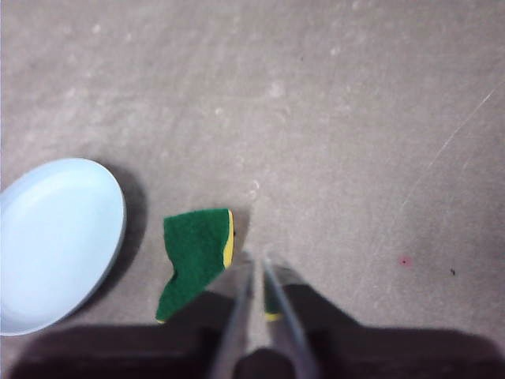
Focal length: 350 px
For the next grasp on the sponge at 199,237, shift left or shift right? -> Left
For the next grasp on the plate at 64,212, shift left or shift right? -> Left
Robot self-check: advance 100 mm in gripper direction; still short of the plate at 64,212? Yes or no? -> Yes
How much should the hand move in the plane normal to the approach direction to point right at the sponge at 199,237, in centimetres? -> Left: 5.4 cm, down: 8.7 cm
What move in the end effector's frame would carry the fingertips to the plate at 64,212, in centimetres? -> Left: 22.8 cm, down: 10.7 cm, forward: 26.8 cm
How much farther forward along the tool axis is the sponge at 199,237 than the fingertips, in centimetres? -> 17.2 cm
